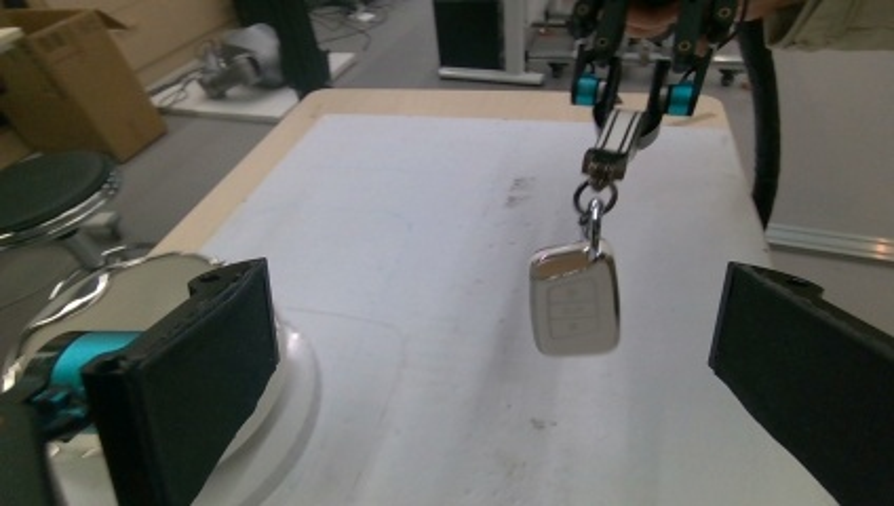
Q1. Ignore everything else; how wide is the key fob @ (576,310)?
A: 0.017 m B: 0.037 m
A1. B

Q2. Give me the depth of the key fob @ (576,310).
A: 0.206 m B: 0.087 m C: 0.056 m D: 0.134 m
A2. A

